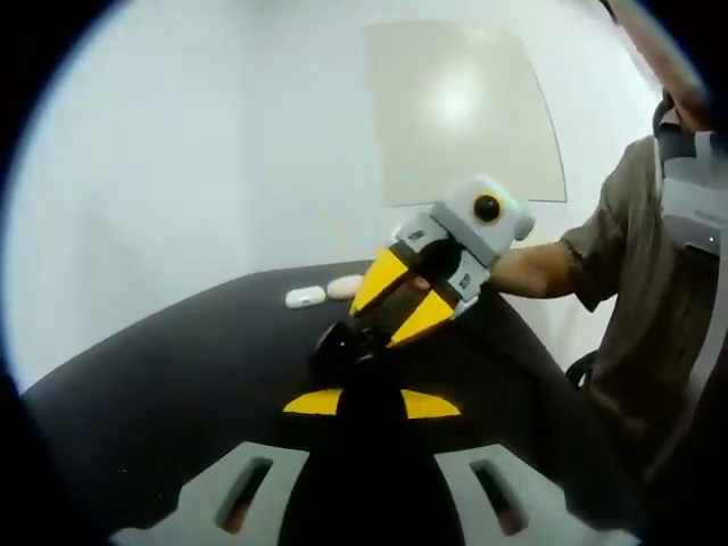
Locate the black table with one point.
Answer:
[171, 387]

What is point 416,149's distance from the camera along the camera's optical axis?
0.600 m

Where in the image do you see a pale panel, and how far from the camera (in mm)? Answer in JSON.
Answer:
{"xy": [461, 108], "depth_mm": 539}

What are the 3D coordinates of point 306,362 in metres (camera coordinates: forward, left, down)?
(0.189, 0.055, 0.069)

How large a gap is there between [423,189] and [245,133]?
2.126 feet

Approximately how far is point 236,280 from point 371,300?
671 millimetres

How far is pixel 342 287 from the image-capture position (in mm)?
341

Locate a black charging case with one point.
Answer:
[338,347]

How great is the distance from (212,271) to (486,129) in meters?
0.915

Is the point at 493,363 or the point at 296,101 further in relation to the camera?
the point at 296,101

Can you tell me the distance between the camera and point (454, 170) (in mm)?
600

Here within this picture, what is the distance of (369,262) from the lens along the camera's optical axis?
65.8cm

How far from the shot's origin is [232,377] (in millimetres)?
167

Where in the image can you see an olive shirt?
[643, 296]

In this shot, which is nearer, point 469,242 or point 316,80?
point 469,242

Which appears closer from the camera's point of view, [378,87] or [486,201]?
[486,201]

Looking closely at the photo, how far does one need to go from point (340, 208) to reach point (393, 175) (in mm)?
179

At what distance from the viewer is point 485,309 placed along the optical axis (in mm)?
251

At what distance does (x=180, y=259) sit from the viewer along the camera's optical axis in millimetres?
494

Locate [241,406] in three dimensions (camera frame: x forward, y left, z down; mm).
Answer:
(132, 90, 87)

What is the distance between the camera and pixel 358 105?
1.916 feet
